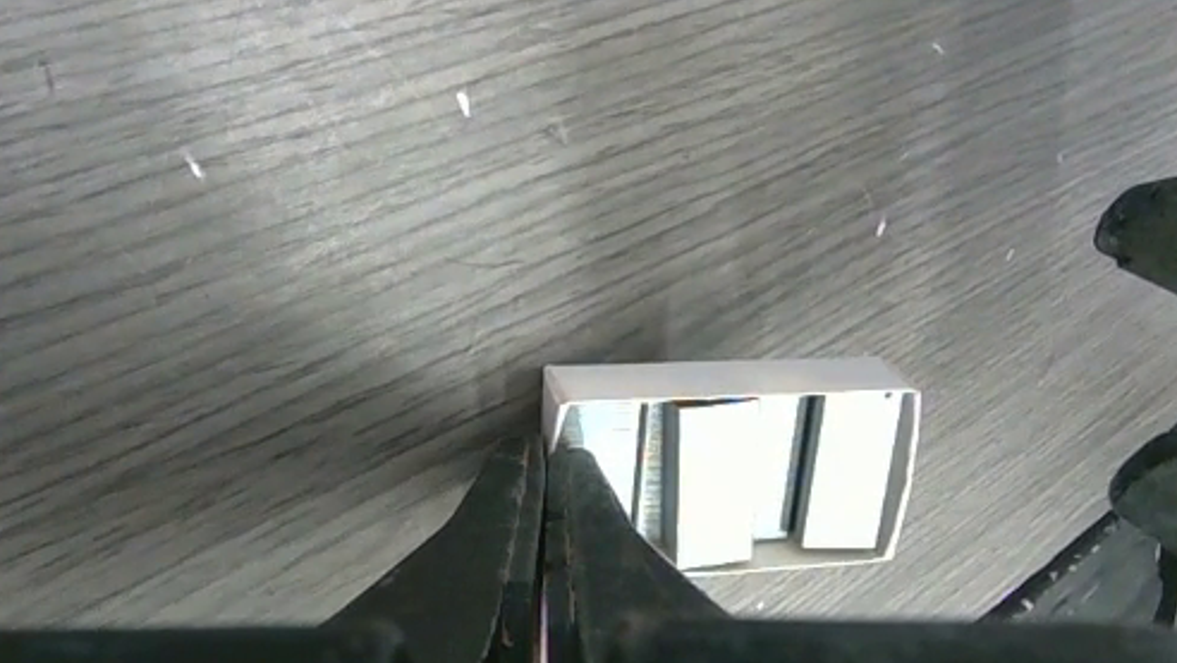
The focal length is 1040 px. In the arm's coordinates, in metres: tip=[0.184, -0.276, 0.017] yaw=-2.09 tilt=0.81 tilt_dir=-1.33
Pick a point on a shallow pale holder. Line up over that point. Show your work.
Shallow pale holder: at (582, 386)
Where the gripper would land: (512, 449)
Error right in the image: about 0.005 m
Error up in the image: about 0.012 m
Image right, in the arm's axes = (cos(yaw), sin(yaw)) = (cos(-2.09), sin(-2.09)) = (-0.496, -0.868)
Image up, in the arm's axes = (-sin(yaw), cos(yaw)) = (0.868, -0.496)
Move = error right * image right + error up * image up = 0.005 * (-0.496, -0.868) + 0.012 * (0.868, -0.496) = (0.008, -0.010) m
New position = tip + move = (0.184, -0.276) + (0.008, -0.010) = (0.192, -0.286) m
Distance to move = sqrt(0.008^2 + (-0.010)^2) = 0.013 m
Lined up before moving (within 0.02 m)? 0.013 < 0.02, so yes
